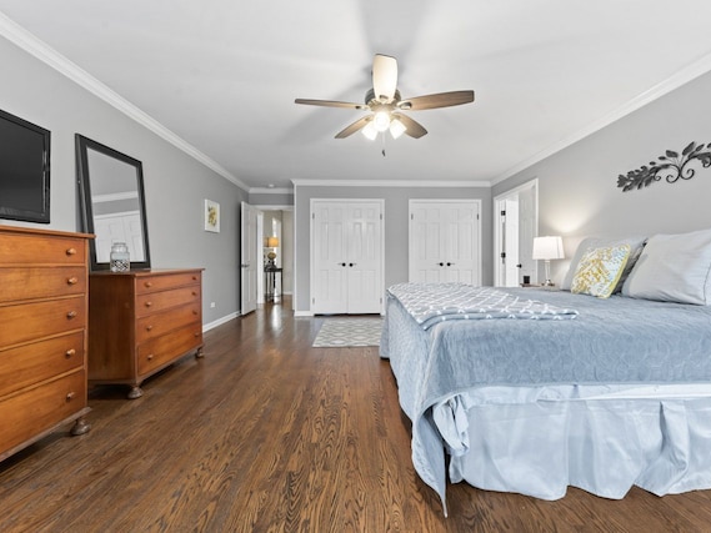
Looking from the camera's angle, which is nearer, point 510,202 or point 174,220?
point 174,220

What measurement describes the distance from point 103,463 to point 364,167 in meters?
4.47

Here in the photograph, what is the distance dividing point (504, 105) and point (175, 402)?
358 cm

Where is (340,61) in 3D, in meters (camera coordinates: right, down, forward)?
(-0.10, -1.42, 2.38)

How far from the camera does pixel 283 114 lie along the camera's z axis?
3.27 meters

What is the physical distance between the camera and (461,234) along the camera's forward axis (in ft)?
19.7

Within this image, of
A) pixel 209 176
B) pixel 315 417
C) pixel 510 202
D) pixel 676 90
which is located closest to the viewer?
pixel 315 417

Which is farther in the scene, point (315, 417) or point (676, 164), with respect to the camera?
point (676, 164)

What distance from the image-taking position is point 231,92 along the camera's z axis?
9.47 feet

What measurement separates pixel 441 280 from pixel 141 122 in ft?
15.6

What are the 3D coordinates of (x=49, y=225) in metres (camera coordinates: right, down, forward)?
(-2.06, -0.28, 2.41)

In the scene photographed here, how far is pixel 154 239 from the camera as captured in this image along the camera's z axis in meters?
3.60

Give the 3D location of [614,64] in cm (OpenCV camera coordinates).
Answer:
(185, -145, 237)

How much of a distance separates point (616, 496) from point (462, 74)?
105 inches

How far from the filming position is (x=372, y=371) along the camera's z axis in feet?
9.64

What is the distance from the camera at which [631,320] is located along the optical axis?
1427 millimetres

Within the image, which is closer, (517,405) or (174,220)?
(517,405)

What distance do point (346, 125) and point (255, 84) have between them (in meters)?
1.06

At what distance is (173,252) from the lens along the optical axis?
3.97 m

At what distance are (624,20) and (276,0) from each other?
1.98 meters

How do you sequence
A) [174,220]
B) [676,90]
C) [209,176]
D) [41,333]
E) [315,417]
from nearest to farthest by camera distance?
[41,333]
[315,417]
[676,90]
[174,220]
[209,176]

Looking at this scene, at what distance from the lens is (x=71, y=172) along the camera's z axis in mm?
2607

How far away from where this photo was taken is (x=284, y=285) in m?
9.46
